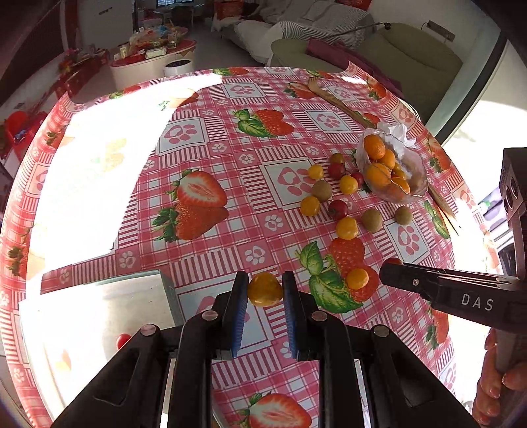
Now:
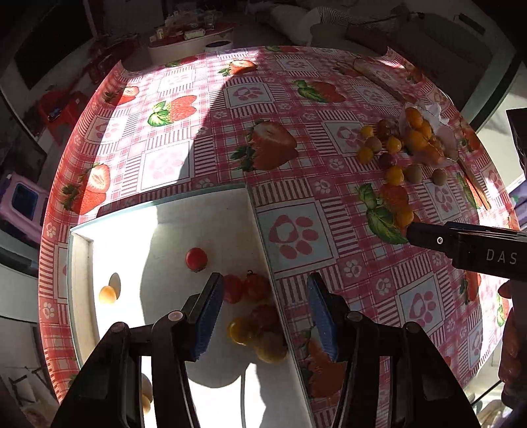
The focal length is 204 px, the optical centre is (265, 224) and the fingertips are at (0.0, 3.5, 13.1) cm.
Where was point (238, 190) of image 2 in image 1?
[152, 276]
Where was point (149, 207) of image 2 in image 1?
[75, 291]
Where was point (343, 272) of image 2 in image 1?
[280, 354]
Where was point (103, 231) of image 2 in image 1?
[46, 306]
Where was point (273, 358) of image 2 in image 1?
out of view
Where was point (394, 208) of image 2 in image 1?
[345, 269]
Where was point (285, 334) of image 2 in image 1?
[216, 421]
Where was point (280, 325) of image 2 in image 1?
[212, 410]
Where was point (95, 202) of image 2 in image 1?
[37, 268]
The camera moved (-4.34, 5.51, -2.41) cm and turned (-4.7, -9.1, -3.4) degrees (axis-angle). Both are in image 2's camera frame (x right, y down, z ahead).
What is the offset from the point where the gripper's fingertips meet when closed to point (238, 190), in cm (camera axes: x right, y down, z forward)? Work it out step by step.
Same point in image 1: (152, 276)
Lens distortion: too large to triangulate
Estimated depth ≈ 17.9 cm
Right of the camera = (x - centre x) · depth / focal length = (238 - 265) · 17.9 / 204 = -2.4 cm
Down from the camera = (y - centre y) · depth / focal length = (190 - 224) · 17.9 / 204 = -3.0 cm
Offset = (right, down, depth) - fingertips = (-2.4, -3.0, 17.9) - (0.0, 3.5, 13.1) = (-2.4, -6.5, 4.8) cm
Between the fingers? no
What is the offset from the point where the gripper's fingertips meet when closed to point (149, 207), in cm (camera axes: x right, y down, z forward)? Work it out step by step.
Same point in image 1: (75, 291)
Lens distortion: too large to triangulate
Estimated depth ≈ 16.6 cm
Right of the camera ≈ -10.8 cm
Down from the camera ≈ -1.6 cm
Offset = (right, down, depth) - fingertips = (-10.8, -1.6, 16.6) - (0.0, 3.5, 13.1) = (-10.8, -5.1, 3.5) cm
Between the fingers? no
